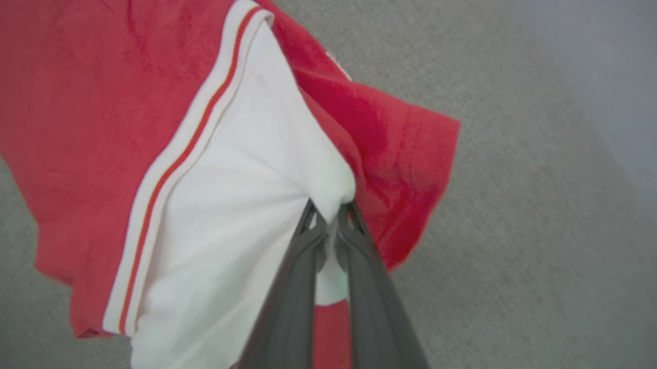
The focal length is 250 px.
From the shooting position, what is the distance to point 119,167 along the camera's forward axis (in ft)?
0.418

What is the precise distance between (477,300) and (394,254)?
66 millimetres

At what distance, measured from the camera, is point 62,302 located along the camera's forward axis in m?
0.141

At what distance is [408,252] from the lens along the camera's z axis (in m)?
0.150

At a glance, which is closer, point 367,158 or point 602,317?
point 367,158

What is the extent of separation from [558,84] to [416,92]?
125 mm

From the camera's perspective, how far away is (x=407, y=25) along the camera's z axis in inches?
6.50

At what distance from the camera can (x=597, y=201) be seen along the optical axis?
0.589ft

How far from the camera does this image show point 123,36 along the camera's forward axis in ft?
0.439

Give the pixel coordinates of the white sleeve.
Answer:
(246, 205)

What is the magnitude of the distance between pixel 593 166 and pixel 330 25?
0.220 metres

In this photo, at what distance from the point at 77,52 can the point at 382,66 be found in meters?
0.174

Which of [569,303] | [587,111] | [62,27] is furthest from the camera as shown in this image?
[587,111]

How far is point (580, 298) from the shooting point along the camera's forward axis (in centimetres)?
16.9

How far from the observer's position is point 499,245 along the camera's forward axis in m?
0.162

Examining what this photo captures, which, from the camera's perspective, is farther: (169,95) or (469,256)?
(469,256)

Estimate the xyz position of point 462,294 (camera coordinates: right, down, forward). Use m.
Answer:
(0.085, 0.071, 0.156)

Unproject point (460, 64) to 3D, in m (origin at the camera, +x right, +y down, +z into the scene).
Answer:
(0.091, -0.081, 0.169)
